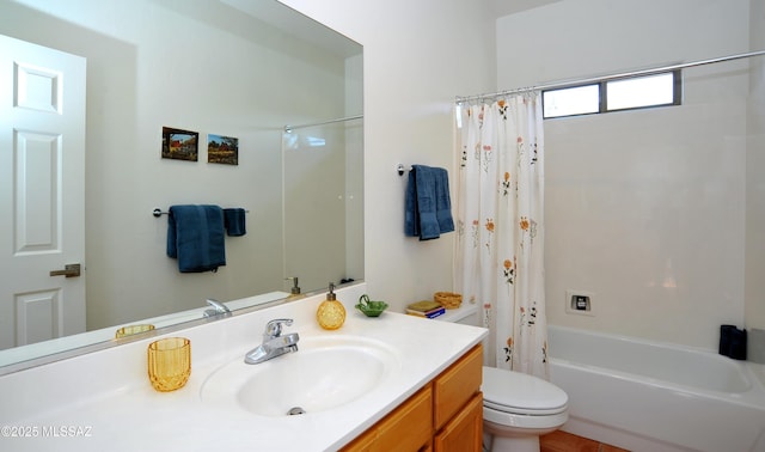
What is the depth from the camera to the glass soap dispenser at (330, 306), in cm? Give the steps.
Opposite edges: (330, 282), (330, 330)
Physical size parallel to the image plane ≈ 16.9 cm
Apparent size = 330 − 282 = 48 px
Focal length ≈ 370 px
Depth = focal length × physical size ÷ apparent size = 370 × 16.9 ÷ 48 = 130.3 cm
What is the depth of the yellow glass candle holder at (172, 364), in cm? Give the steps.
Opposite edges: (169, 337), (169, 392)
Physical size parallel to the image plane ≈ 12.6 cm
Apparent size = 392 − 337 = 55 px
Depth = focal length × physical size ÷ apparent size = 370 × 12.6 ÷ 55 = 84.8 cm
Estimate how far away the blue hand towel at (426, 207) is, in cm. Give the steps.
Opposite edges: (426, 165), (426, 240)
Physical size parallel to the image plane ≈ 38.1 cm
Apparent size = 240 − 165 = 75 px
Depth = focal length × physical size ÷ apparent size = 370 × 38.1 ÷ 75 = 188.0 cm
